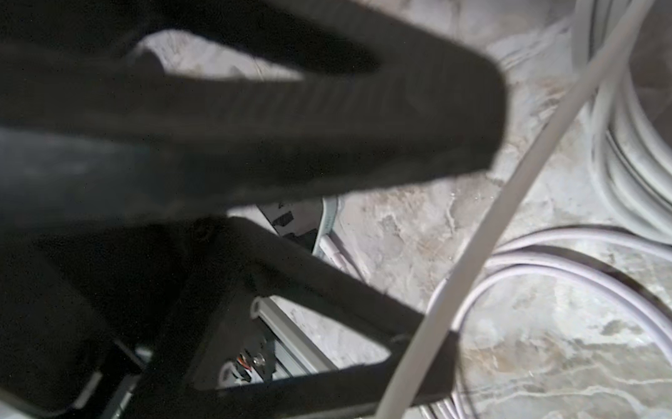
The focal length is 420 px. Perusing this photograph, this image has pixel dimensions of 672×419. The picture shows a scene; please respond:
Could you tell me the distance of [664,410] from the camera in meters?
0.145

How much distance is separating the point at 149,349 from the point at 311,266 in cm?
4.5

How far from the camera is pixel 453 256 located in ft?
0.696

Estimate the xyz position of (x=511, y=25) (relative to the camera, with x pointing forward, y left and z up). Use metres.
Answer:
(0.167, -0.068, 0.065)

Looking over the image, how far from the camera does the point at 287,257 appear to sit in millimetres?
116

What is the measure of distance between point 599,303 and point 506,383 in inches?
2.64

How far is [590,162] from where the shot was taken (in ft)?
0.493

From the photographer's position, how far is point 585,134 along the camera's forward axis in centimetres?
15.1

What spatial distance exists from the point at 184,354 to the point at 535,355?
0.159 metres

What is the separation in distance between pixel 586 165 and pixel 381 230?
0.399 feet

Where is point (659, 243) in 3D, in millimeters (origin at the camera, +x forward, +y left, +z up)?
(138, -111, -11)

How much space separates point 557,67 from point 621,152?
3.7 centimetres

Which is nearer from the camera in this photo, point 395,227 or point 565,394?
point 565,394

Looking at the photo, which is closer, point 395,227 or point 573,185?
point 573,185

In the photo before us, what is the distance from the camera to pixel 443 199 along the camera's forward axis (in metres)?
0.209

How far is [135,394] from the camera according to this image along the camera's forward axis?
0.309 feet

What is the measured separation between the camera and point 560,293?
0.170 meters

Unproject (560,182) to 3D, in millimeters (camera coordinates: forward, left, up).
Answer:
(162, -88, 9)

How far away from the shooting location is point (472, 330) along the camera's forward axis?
0.695 ft

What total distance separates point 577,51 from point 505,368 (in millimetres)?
136
